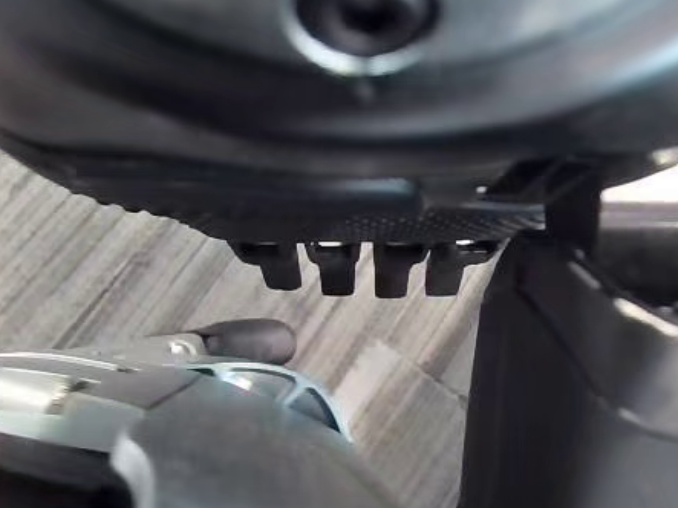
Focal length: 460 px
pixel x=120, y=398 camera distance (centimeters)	8.0
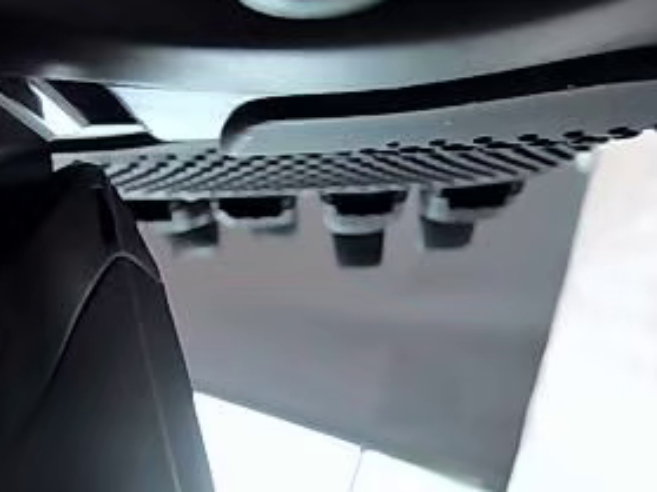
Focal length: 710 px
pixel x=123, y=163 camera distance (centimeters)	8.4
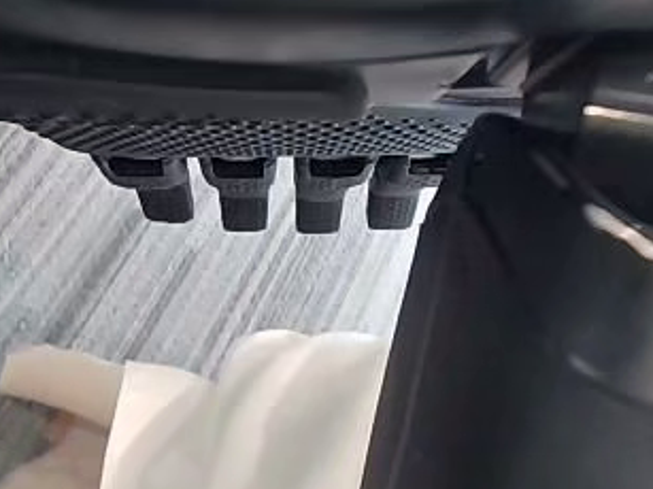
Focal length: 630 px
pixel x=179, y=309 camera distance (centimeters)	65.4
